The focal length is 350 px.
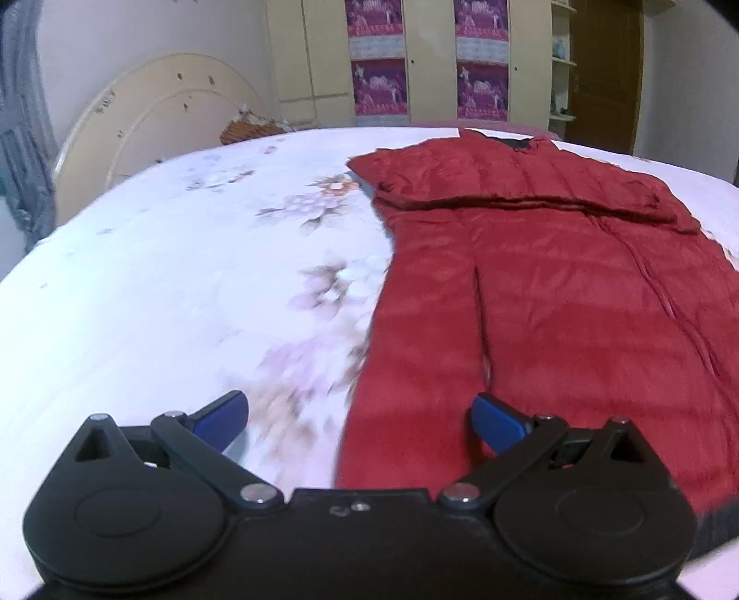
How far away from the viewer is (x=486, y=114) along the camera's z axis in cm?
217.0

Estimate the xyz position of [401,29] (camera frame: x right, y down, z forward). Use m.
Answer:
(0.255, -2.030, 1.818)

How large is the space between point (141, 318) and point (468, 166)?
37.8 centimetres

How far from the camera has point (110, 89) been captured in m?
0.776

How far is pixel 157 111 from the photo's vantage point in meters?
1.062

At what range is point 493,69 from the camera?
6.286 ft

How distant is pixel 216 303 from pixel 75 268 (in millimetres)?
280

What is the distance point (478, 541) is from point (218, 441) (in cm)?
9.8

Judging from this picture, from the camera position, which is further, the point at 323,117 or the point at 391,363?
the point at 323,117

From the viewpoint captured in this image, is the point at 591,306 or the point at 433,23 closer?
the point at 591,306

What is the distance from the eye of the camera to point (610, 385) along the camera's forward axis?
143mm

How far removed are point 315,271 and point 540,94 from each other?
2.711 metres

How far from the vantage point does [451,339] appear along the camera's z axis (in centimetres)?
18.9

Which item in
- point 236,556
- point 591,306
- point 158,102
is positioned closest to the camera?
point 236,556

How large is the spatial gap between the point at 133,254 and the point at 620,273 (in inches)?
19.11

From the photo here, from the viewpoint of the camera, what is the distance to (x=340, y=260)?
0.281m

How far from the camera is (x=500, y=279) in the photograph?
0.227m

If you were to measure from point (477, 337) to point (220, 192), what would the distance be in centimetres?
42.0

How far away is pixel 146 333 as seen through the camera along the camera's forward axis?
22.7 cm

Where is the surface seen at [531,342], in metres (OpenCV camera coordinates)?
(0.093, 0.015, 0.177)

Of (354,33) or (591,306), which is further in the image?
(354,33)

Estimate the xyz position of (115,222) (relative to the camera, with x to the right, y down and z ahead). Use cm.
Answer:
(-39.5, -14.6, 42.7)

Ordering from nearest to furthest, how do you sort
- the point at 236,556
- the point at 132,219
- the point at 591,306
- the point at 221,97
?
the point at 236,556 → the point at 591,306 → the point at 132,219 → the point at 221,97
